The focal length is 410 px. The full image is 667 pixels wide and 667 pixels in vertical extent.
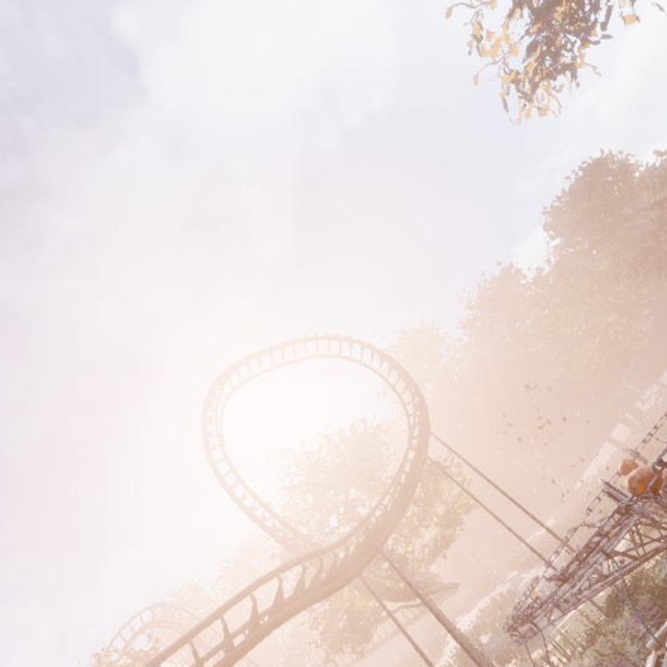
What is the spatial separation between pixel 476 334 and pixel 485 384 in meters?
9.99

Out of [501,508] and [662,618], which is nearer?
[662,618]

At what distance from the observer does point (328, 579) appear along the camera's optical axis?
15311mm

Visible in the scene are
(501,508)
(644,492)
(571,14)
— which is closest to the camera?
(644,492)

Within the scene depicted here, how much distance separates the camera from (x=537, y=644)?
26.9 metres

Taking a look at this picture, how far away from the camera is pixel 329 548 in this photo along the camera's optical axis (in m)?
15.4

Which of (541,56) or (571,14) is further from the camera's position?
(541,56)

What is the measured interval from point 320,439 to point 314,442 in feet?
2.13

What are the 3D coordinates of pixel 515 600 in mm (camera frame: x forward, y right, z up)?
(39318, 17640, -25923)

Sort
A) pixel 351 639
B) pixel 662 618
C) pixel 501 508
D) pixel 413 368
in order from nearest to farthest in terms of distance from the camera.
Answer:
1. pixel 662 618
2. pixel 351 639
3. pixel 501 508
4. pixel 413 368

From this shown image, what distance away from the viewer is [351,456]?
112 ft

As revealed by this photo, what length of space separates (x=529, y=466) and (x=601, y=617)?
5495 centimetres

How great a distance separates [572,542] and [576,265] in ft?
182

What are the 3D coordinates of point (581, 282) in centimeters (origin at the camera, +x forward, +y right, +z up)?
(7693, 4659, 934)

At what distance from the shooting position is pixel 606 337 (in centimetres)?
7954

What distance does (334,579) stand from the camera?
599 inches

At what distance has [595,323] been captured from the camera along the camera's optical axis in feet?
221

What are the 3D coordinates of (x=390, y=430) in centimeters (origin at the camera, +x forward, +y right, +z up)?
(6844, 963, -1660)

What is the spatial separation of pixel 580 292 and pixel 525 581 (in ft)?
148

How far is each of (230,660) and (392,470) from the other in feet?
178

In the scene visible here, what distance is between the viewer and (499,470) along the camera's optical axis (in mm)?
68202

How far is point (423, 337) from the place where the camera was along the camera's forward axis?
78804mm
